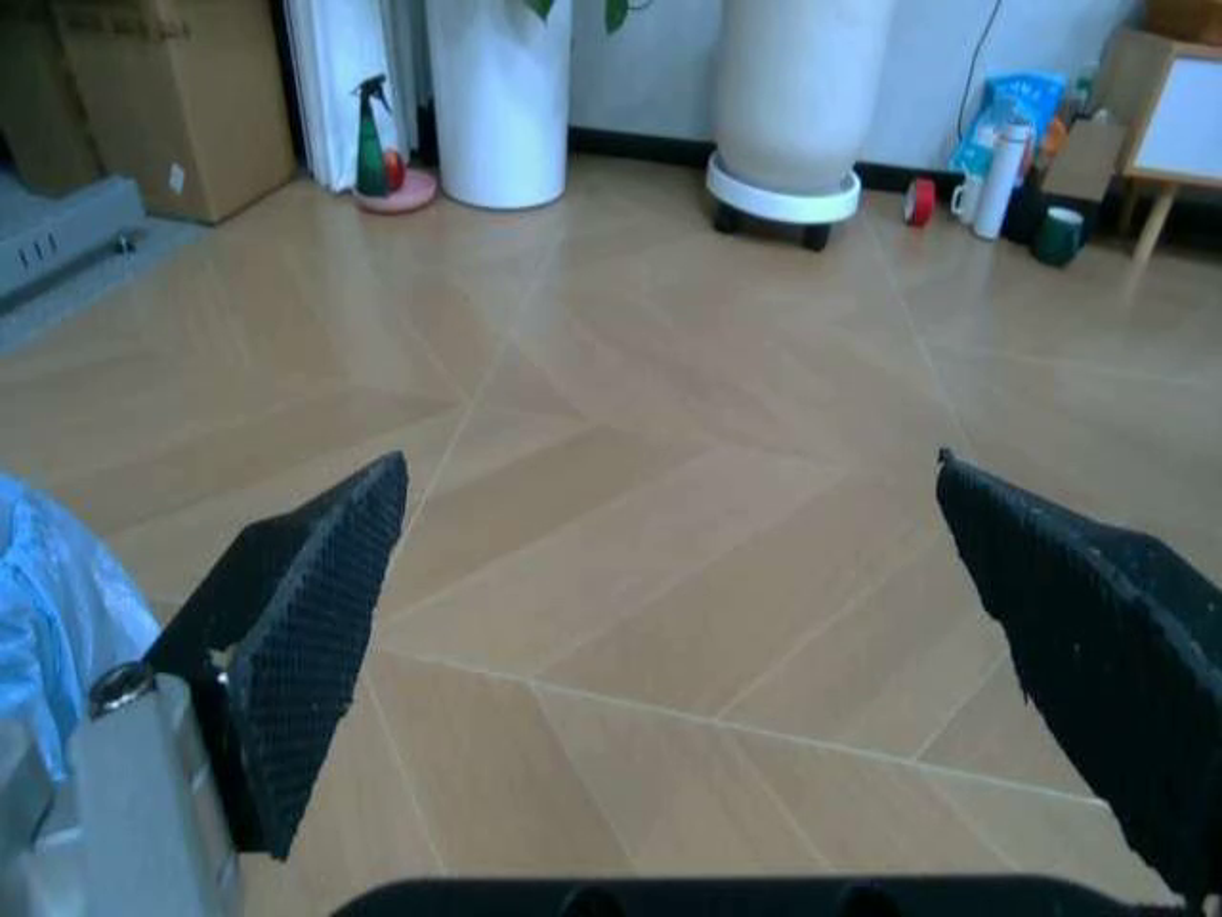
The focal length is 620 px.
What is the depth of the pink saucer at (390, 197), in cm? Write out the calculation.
Actual size ~ 20.6 cm
Edge pixels: (363, 209), (434, 180)
Size in the image = sqrt((434 - 363)**2 + (209 - 180)**2) = 77 px
Distance = focal length * actual size / size in the image = 620 * 20.6 / 77 = 165.9 cm
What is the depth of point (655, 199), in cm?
175.5
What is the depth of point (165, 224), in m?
1.451
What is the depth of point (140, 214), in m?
1.366
